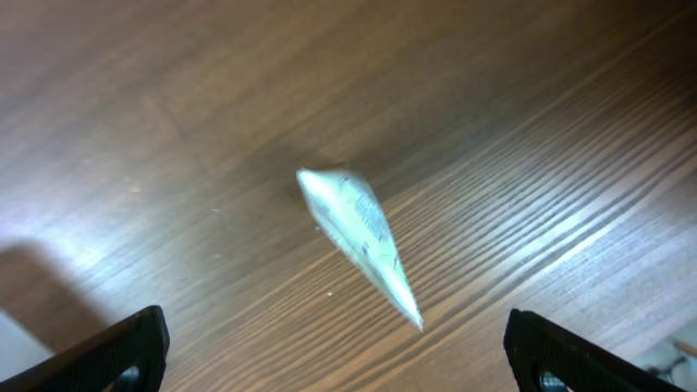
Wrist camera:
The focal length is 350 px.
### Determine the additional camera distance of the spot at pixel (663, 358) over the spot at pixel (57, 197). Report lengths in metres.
About 0.053 m.

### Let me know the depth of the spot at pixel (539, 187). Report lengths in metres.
About 0.348 m.

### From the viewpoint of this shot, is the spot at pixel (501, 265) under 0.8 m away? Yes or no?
Yes.

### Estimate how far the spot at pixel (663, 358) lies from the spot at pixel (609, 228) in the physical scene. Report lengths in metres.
About 0.163 m.

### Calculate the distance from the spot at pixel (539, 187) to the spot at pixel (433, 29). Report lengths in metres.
About 0.184 m.

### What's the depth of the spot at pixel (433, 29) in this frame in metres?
About 0.325 m.

